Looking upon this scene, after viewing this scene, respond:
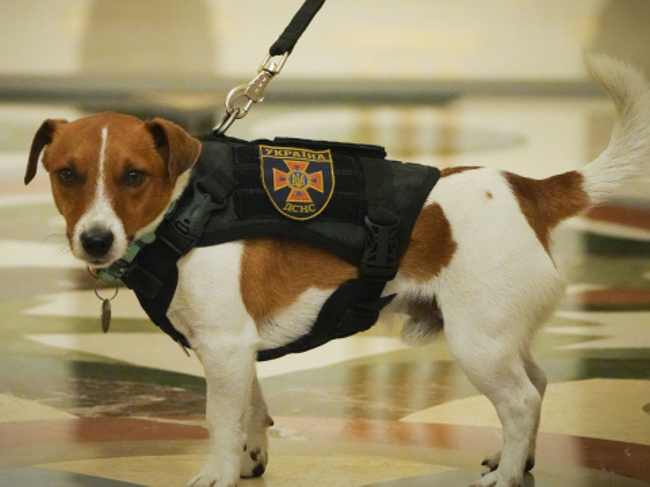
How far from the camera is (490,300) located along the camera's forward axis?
5856 mm

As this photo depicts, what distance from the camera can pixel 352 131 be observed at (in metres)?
21.9

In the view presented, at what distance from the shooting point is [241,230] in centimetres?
577

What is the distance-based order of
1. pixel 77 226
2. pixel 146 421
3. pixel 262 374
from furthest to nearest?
pixel 262 374 > pixel 146 421 > pixel 77 226

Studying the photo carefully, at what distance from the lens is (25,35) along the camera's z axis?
81.9ft

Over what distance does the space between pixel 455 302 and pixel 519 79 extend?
19312 mm

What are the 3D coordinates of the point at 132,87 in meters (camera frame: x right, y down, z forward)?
(-2.20, -1.79, 24.61)

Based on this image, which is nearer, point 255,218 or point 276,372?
point 255,218

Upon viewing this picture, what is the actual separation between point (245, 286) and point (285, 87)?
1915 cm

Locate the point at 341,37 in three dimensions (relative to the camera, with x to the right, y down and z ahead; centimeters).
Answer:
(19, -235, 2454)

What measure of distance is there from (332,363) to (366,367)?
0.18 meters

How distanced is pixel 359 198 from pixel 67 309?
516 cm

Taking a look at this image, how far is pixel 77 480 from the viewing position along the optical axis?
597 centimetres

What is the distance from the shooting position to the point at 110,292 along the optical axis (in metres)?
11.7

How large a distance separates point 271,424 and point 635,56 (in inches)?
741

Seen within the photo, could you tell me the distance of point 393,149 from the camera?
19736mm

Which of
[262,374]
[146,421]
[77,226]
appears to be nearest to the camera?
[77,226]

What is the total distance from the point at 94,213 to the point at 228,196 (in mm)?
545

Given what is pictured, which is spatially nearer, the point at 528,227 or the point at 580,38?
the point at 528,227

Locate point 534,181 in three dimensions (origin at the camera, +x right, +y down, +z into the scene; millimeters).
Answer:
(607, -179, 6266)

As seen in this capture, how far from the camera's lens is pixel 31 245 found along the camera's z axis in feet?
46.1

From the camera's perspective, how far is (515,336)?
233 inches

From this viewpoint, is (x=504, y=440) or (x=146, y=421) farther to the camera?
(x=146, y=421)
